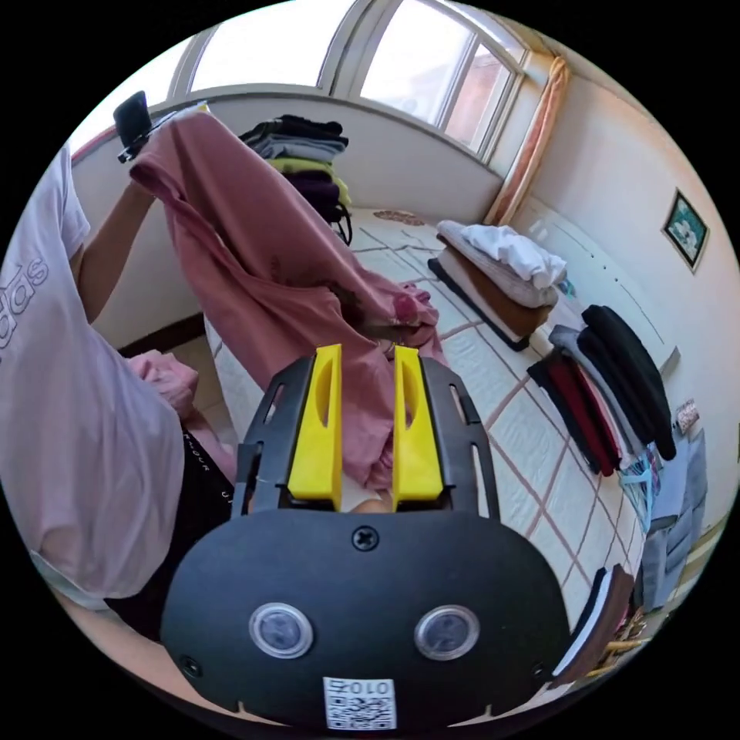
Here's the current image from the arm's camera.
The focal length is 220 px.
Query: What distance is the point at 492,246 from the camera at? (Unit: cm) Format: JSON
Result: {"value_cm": 41.4}
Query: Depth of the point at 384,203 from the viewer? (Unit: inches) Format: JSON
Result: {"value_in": 39.5}
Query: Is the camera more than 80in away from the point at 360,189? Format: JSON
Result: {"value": false}
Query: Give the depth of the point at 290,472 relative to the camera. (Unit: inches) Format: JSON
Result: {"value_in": 2.6}
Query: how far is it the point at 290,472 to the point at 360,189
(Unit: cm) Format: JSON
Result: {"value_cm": 128.8}
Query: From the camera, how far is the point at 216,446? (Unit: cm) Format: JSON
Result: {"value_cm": 42.4}
